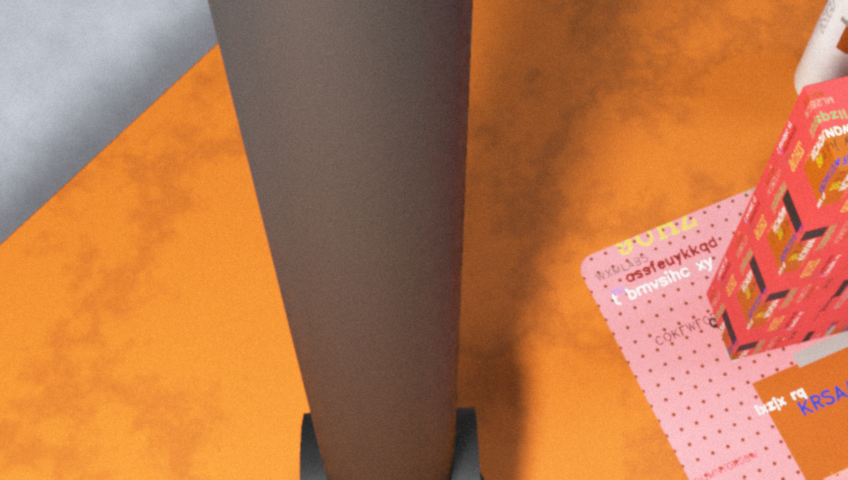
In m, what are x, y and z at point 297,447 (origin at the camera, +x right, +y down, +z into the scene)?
(-0.086, 0.141, 0.949)

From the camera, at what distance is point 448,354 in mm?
588

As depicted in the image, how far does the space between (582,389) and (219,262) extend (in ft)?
0.903

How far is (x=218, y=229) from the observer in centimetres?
101.8

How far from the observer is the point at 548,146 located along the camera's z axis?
3.426 feet

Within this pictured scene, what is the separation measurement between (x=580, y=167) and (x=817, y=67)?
18.6 centimetres

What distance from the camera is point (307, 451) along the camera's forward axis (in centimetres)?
80.2

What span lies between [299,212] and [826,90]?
0.389 metres

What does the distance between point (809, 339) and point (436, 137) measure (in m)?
0.630

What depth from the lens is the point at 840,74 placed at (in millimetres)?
1002

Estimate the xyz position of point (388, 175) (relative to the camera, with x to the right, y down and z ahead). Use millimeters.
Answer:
(-11, -19, 413)

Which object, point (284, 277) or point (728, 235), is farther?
point (728, 235)

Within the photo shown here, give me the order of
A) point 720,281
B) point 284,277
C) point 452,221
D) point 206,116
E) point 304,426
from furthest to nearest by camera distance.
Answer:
point 206,116 → point 720,281 → point 304,426 → point 284,277 → point 452,221

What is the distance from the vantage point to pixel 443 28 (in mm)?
365

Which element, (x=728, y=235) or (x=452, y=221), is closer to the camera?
(x=452, y=221)

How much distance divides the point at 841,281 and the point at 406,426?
37.1 centimetres

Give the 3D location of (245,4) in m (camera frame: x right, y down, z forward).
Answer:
(-0.044, -0.058, 0.343)

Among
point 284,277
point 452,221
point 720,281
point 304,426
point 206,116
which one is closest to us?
point 452,221

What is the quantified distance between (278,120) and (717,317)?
64.5cm

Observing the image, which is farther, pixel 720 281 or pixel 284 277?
pixel 720 281

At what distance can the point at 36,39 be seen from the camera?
180.5cm

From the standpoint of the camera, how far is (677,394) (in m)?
0.963

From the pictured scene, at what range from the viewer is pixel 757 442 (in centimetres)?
94.8
